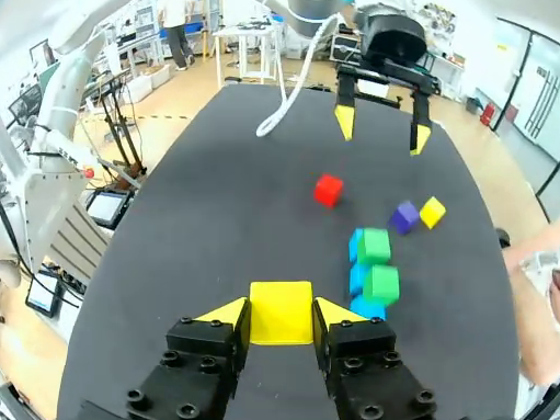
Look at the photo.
<question>Give the 3D distance separating the point at (459,72) and the yellow cube at (281,310). Use millimetres. Reply in plain English.</question>
<answer>Measured point to point, the point at (459,72) and the yellow cube at (281,310) are 5182 mm apart.</answer>
<question>Give the 3D distance separating the point at (374,305) and the point at (290,297). Use millimetres. Reply in plain English.</question>
<answer>Measured point to point, the point at (374,305) and the point at (290,297) are 139 mm apart.</answer>
<question>Give the 3D distance separating the point at (290,186) and the point at (349,253). Use millimetres. Reply in plain English.</question>
<answer>Measured point to point, the point at (290,186) and the point at (349,253) are 134 mm apart.</answer>
<question>Give the 3D distance separating the point at (301,95) and the point at (262,238). Use millimetres. Reply in plain English.</question>
<answer>Measured point to point, the point at (301,95) and the point at (262,238) are 443 mm apart.</answer>
<question>How far is the point at (290,297) from me, looking through this camera? Use millimetres. Reply in plain English.</question>
<answer>Relative to the camera, the point at (290,297) sits at a depth of 114 mm.</answer>
<question>How far off is the yellow cube at (281,310) from whoever took this picture? Use millimetres. Reply in plain English.</question>
<answer>The camera depth at the yellow cube at (281,310) is 109 mm.</answer>
<question>In terms of depth, which comes first from the camera: the point at (262,238) or the point at (459,72)? Reply in plain English.</question>
<answer>Of the point at (262,238) and the point at (459,72), the lower depth value goes to the point at (262,238).</answer>
<question>What's the depth to the point at (374,305)? Use millimetres. Reply in plain English.</question>
<answer>The image puts the point at (374,305) at a depth of 207 mm.</answer>
